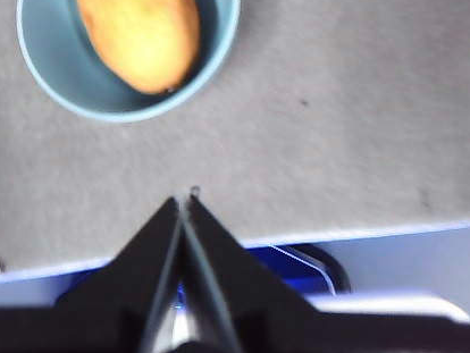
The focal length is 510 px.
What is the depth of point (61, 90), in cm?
26.8
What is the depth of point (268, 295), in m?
0.084
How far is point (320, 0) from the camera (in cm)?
29.1
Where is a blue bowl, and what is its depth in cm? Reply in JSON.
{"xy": [65, 65], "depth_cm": 28.8}
